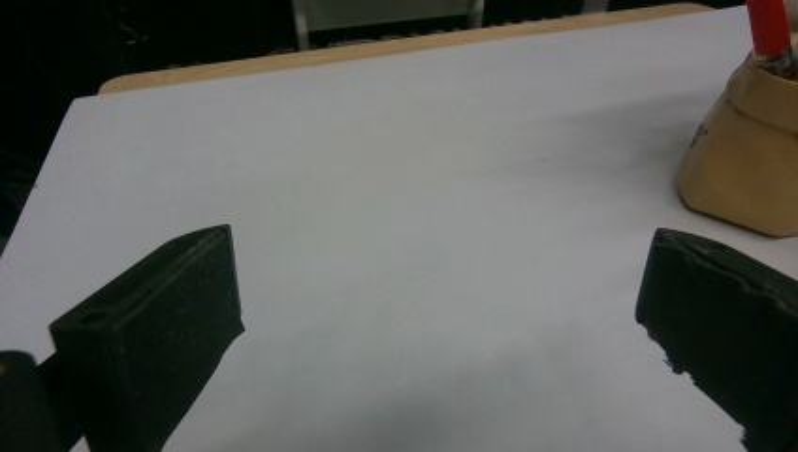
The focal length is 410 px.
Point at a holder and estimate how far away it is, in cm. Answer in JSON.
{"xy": [738, 172], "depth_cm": 20.1}
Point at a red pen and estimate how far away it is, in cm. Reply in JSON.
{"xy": [776, 49], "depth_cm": 18.0}
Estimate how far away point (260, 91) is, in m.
0.345
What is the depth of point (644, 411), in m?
0.149
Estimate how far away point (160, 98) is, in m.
0.336
